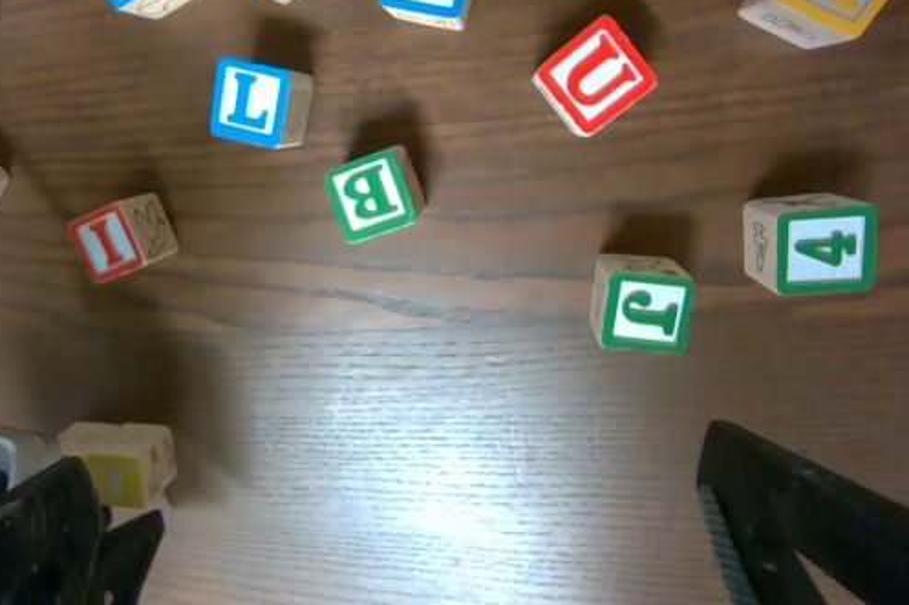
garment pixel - Not in view
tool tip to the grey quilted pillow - Not found
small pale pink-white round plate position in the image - Not in the image
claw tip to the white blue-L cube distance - 174 mm
